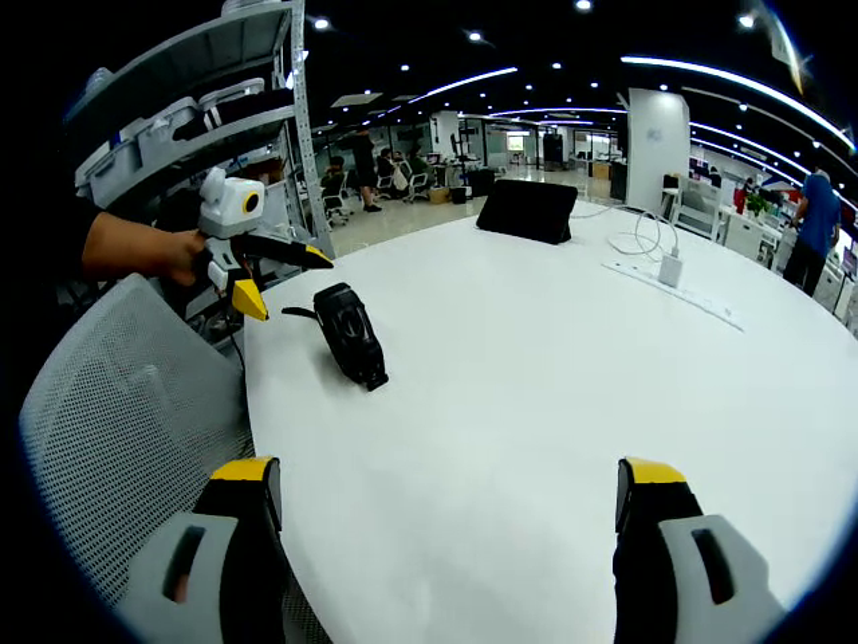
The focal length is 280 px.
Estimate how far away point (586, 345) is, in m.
0.29
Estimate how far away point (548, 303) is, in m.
0.36
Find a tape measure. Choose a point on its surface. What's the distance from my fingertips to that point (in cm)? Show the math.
Where the fingertips would meet: at (448, 459), depth ≈ 12.5 cm
Tape measure: at (347, 334), depth ≈ 26.0 cm
Ahead = object depth − fingertip depth = 26.0 − 12.5 = 13.5 cm
Right of the fingertips ≈ -9.1 cm
Down from the fingertips ≈ -5.7 cm
Distance = √(ahead² + right² + down²) = √(13.5² + (-9.1)² + (-5.7)²) = 17.2 cm
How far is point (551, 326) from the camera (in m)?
0.32
